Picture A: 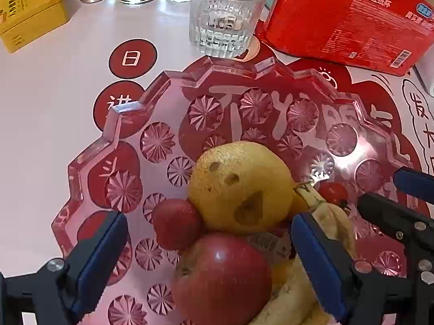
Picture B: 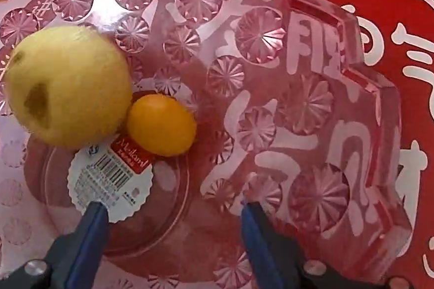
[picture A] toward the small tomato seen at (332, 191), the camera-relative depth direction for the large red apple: farther
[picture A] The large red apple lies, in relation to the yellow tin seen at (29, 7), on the right side of it in the image.
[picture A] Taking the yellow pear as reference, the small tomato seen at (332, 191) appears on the right side in the photo.
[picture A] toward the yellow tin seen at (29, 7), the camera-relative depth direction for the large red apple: farther
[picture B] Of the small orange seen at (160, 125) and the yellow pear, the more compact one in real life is the small orange.
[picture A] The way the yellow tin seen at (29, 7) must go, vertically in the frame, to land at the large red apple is down.
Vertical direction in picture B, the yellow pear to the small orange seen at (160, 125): down.
